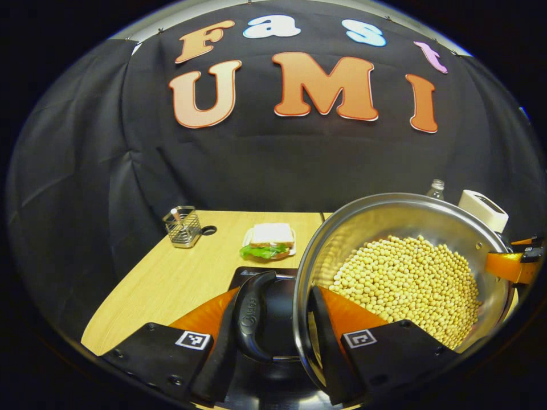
> What's the depth to the surface at (407,288), in centimetres? Round it.
14 cm
> I want to know how far the surface at (390,146) is from the surface at (407,288). (Unit: centimetres) Round it.
58 cm
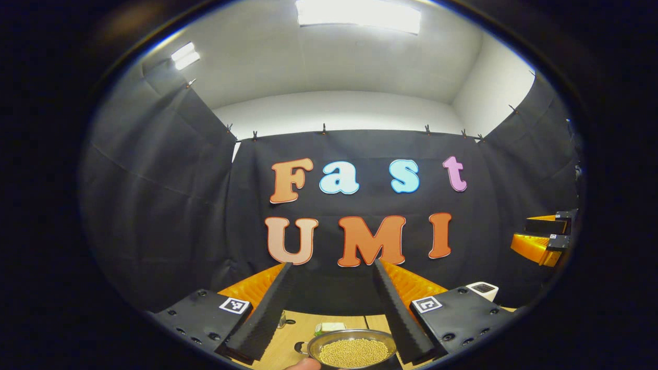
> What's the depth to the surface at (280,85), in centimetres? Round it.
196 cm
> I want to know how far the surface at (220,101) is from the surface at (235,101). (Unit: centimetres) Round it.
32 cm
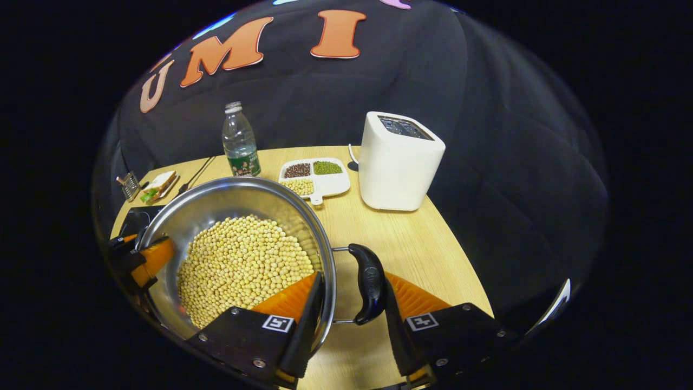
> What's the depth to the surface at (252,238), in centimetres? Round it.
22 cm
> I want to know how far the surface at (275,272) is from the surface at (374,305). (Unit: centimetres) Round it.
13 cm
